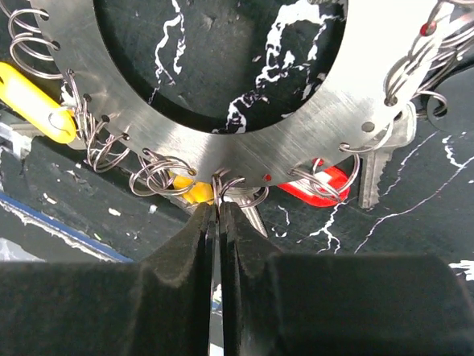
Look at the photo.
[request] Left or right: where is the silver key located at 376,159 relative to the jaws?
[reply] From what I can see, right.
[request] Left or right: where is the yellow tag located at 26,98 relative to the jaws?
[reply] From what I can see, left.
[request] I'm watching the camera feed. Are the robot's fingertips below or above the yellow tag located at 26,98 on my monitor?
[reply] The robot's fingertips appear below the yellow tag located at 26,98 in the picture.
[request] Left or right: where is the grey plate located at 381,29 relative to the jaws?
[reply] From what I can see, right.
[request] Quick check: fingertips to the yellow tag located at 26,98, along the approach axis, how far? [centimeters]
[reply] Approximately 3.8 cm.
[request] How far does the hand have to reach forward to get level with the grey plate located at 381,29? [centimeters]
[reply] About 0.9 cm along the axis.
